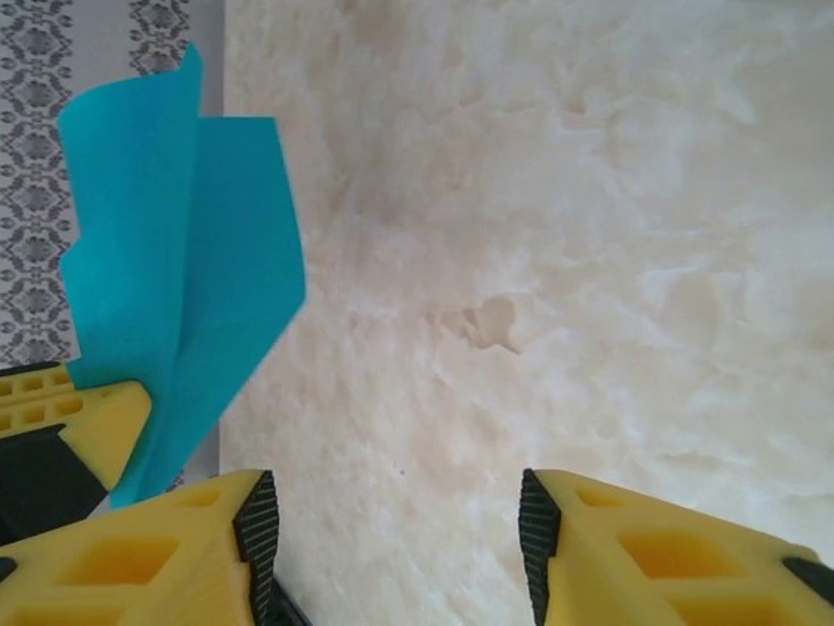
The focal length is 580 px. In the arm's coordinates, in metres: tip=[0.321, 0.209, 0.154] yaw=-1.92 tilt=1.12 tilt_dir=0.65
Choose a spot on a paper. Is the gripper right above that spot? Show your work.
Paper: pixel (174, 272)
Going straight down, the gripper lands at: (828, 414)
Gap right in the picture ≈ -0.151 m
Gap up in the picture ≈ 0.046 m
Picture right, in the arm's axes = (cos(yaw), sin(yaw)) = (cos(-1.92), sin(-1.92)) = (-0.342, -0.940)
Picture up, in the arm's axes = (-sin(yaw), cos(yaw)) = (0.940, -0.342)
Move = gap right · picture right + gap up · picture up = -0.151 · (-0.342, -0.940) + 0.046 · (0.940, -0.342) = (0.095, 0.126) m
New position = tip + move = (0.321, 0.209) + (0.095, 0.126) = (0.416, 0.335) m
Length of the move = √(0.095² + 0.126²) = 0.158 m
Lined up (within 0.02 m)? 0.158 ≥ 0.02, so no
